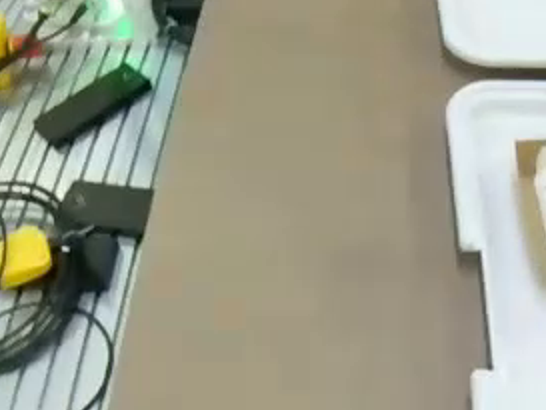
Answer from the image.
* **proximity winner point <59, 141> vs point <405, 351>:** point <405, 351>
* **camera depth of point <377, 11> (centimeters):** 72.8
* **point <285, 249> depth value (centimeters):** 54.6
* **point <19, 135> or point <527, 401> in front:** point <527, 401>
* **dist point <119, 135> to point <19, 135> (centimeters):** 14.0
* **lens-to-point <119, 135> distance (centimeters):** 86.8
